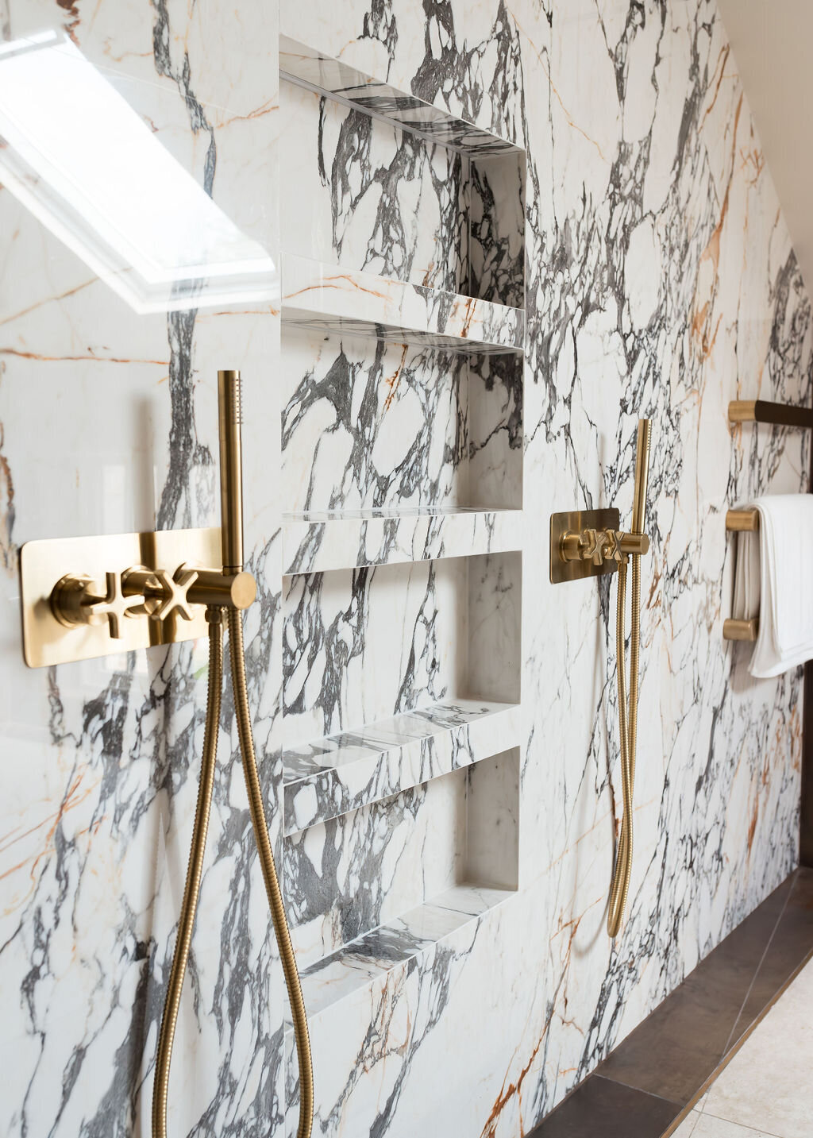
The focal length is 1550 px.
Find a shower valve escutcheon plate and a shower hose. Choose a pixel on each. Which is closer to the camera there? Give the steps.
Shower valve escutcheon plate: pixel (121, 592), depth ≈ 151.5 cm
Shower hose: pixel (628, 744), depth ≈ 228.1 cm
Comparison: 151.5 < 228.1
Closer: shower valve escutcheon plate
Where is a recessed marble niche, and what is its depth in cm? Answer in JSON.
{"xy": [400, 530], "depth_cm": 188.4}
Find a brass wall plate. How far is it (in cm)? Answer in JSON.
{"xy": [97, 565], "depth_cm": 150.8}
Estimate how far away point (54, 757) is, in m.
1.481
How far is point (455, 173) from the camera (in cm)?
209.1
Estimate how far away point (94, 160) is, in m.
1.493
